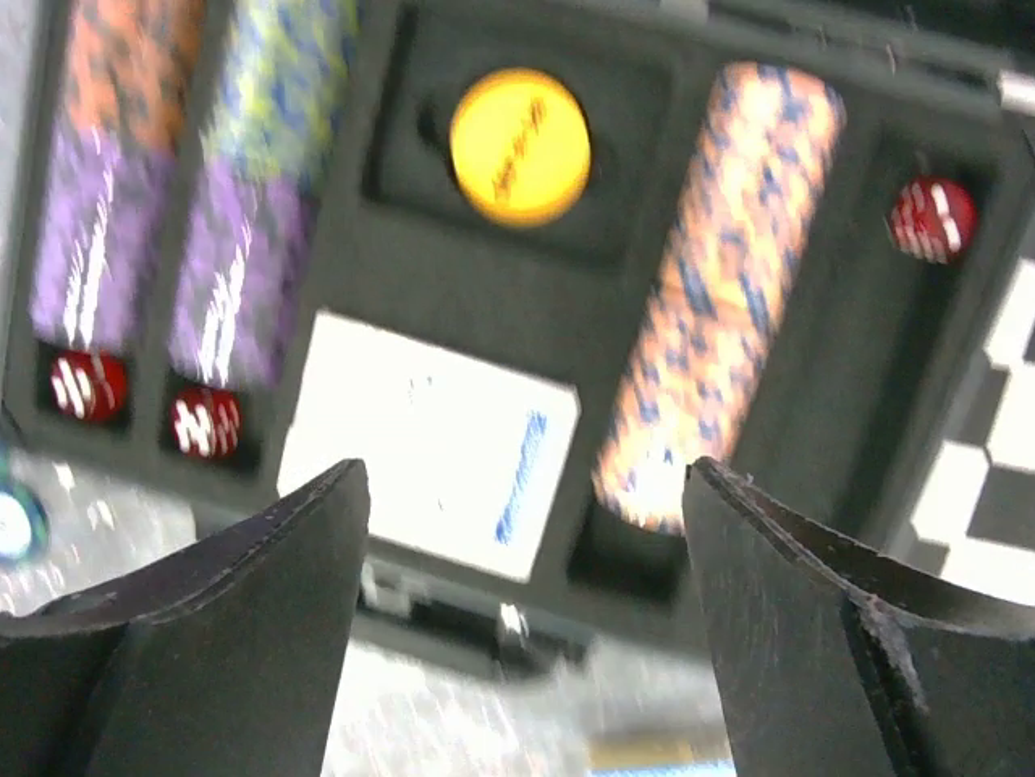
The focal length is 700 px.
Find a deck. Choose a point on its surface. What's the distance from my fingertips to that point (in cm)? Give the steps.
Where the fingertips would meet: pixel (525, 470), depth ≈ 15.0 cm
Deck: pixel (434, 445), depth ≈ 23.7 cm
Forward = object depth − fingertip depth = 23.7 − 15.0 = 8.7 cm
Right of the fingertips ≈ -3.2 cm
Down from the fingertips ≈ 0.2 cm
Total distance = √(forward² + right² + down²) = √(8.7² + (-3.2)² + 0.2²) = 9.3 cm
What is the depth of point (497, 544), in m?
0.242
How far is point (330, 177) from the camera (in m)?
0.230
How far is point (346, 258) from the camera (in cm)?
23.3
